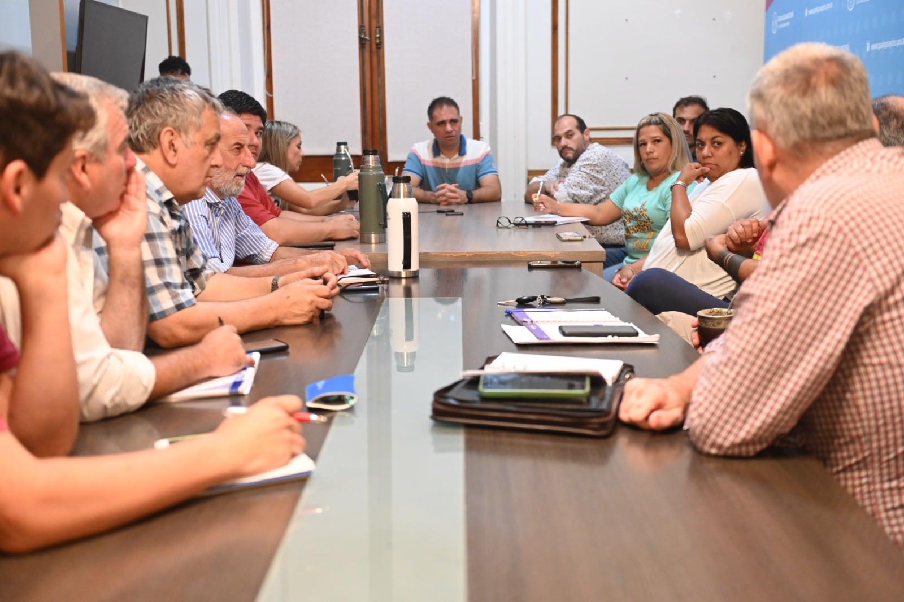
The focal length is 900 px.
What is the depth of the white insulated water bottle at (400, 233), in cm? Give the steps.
Edges: (401, 175), (403, 278)
True size: about 29.4 cm
Size in the image = sqrt((403 - 401)^2 + (278 - 175)^2) = 103 px
Depth = focal length * true size / size in the image = 900 * 29.4 / 103 = 256.9 cm
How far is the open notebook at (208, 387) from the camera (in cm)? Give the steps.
Edges: (164, 401), (259, 353)
True size: about 17.1 cm
Size in the image = sqrt((259 - 164)^2 + (401 - 353)^2) = 106 px
Depth = focal length * true size / size in the image = 900 * 17.1 / 106 = 145.2 cm
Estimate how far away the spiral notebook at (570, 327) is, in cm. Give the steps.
Edges: (506, 335), (658, 335)
True size: about 31.9 cm
Size in the image = 658 - 506 = 152 px
Depth = focal length * true size / size in the image = 900 * 31.9 / 152 = 188.9 cm
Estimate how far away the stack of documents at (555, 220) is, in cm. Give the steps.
Edges: (523, 218), (588, 220)
True size: about 28.7 cm
Size in the image = sqrt((588 - 523)^2 + (220 - 218)^2) = 65 px
Depth = focal length * true size / size in the image = 900 * 28.7 / 65 = 397.4 cm
